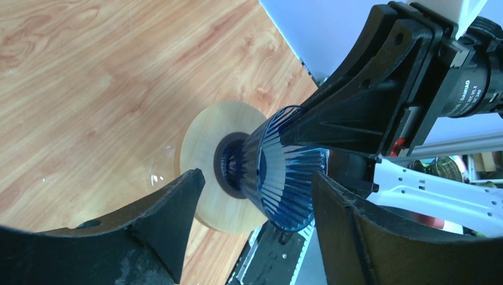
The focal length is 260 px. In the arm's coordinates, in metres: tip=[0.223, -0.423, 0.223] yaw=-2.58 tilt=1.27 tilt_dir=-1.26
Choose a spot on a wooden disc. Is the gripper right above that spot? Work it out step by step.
Wooden disc: pixel (229, 214)
Going straight down, the gripper lands at: (141, 196)
Gap right in the image ≈ 0.032 m
Gap up in the image ≈ -0.020 m
Image right, in the arm's axes = (cos(yaw), sin(yaw)) = (cos(-2.58), sin(-2.58)) = (-0.846, -0.533)
Image up, in the arm's axes = (-sin(yaw), cos(yaw)) = (0.533, -0.846)
Move = gap right · image right + gap up · image up = 0.032 · (-0.846, -0.533) + (-0.020) · (0.533, -0.846) = (-0.038, 0.000) m
Target = tip + move = (0.223, -0.423) + (-0.038, 0.000) = (0.185, -0.423) m
Distance to move = √((-0.038)² + 0.000²) = 0.038 m
Lined up (within 0.02 m)? 0.038 ≥ 0.02, so no
